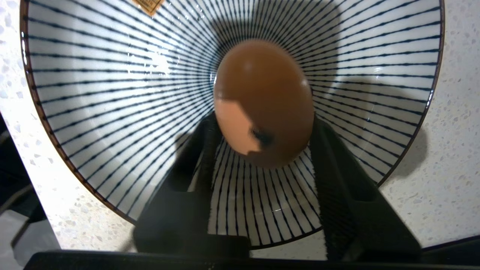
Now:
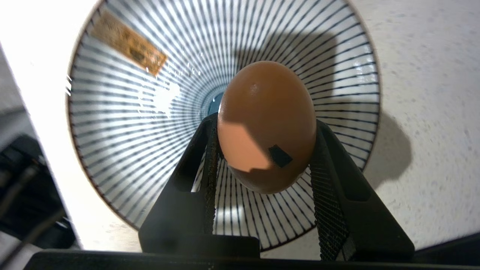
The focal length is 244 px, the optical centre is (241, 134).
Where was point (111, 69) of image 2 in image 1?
[90, 0]
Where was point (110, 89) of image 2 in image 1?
[88, 29]
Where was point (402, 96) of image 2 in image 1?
[446, 74]
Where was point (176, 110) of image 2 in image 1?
[176, 66]
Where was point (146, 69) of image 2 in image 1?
[138, 6]
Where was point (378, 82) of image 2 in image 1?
[436, 50]
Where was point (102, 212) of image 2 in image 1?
[79, 188]
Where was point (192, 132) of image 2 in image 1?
[195, 96]
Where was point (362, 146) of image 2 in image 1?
[402, 129]
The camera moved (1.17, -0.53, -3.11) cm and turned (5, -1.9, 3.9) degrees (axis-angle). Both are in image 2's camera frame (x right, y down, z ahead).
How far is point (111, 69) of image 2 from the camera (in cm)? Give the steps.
Match in image 1: (90, 0)
Lens distortion: small
Corrected for the turn = (90, 0) rotated by (-5, 1.9, -3.9) degrees = (99, 38)
Disparity in y = 38 − 69 = -31 px
Pixels from centre = 38 − 134 = -96 px
Depth = (focal length × move down − pixels from centre × move ahead) ÷ disparity = (244 × (-0.53) − (-96) × (-3.11)) ÷ (-31) = (-129.32 − 298.56) ÷ (-31) = -427.88 ÷ (-31) = 13.8 cm
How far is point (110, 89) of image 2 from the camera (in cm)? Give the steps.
Match in image 1: (88, 29)
Lens distortion: small
Corrected for the turn = (88, 29) rotated by (-5, 1.9, -3.9) degrees = (98, 65)
Disparity in y = 65 − 89 = -24 px
Pixels from centre = 65 − 134 = -69 px
Depth = (focal length × move down − pixels from centre × move ahead) ÷ disparity = (244 × (-0.53) − (-69) × (-3.11)) ÷ (-24) = (-129.32 − 214.59) ÷ (-24) = -343.91 ÷ (-24) = 14.3 cm
